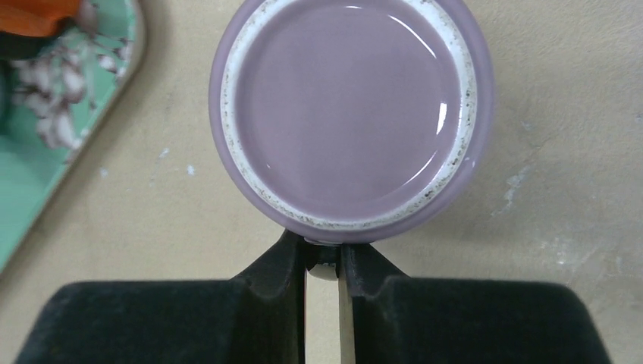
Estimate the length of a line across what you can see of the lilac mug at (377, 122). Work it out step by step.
True span ≈ 8.0 cm
Edges: (211, 122), (489, 122)
Span in pixels = 489 − 211 = 278 px
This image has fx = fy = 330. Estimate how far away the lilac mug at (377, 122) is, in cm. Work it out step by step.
Depth = focal length × true span / span in pixels = 330 × 8.0 / 278 = 9.5 cm
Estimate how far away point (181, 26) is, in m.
0.191
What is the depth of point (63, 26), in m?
0.189
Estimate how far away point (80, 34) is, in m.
0.203
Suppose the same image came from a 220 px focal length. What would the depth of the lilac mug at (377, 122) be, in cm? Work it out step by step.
Depth = focal length × true span / span in pixels = 220 × 8.0 / 278 = 6.3 cm
